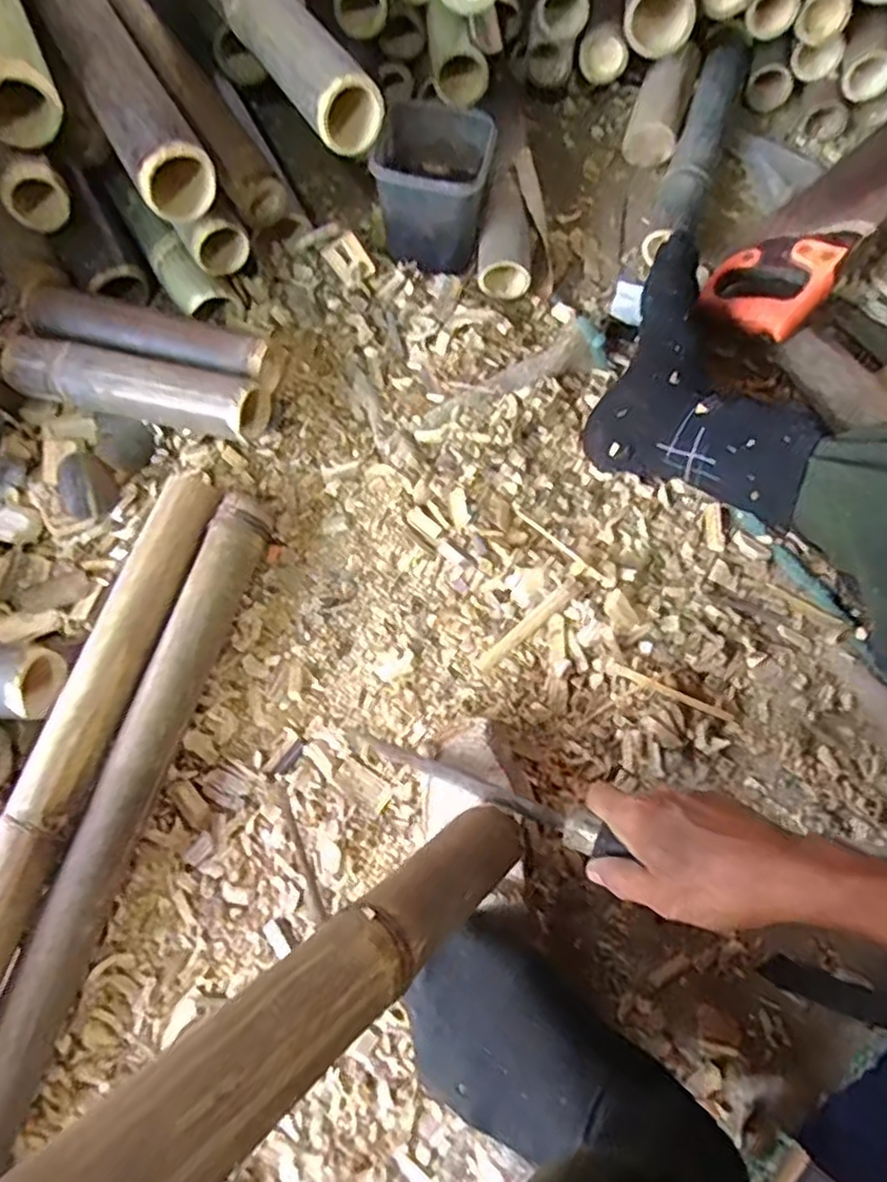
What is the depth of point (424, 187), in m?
0.70
